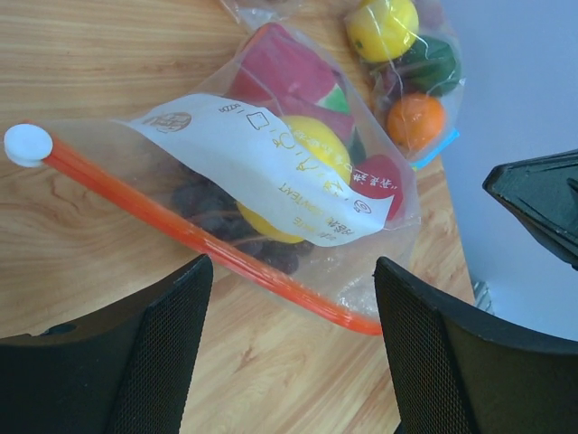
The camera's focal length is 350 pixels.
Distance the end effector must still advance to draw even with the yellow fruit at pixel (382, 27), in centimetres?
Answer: 33.8
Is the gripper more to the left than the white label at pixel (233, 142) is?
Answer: no
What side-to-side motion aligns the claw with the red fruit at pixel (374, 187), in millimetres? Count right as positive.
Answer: +46
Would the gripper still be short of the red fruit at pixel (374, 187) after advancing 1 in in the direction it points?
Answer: yes
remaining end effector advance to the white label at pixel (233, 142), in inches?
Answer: 2.0
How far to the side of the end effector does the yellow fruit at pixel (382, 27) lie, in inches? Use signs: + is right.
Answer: +3.8
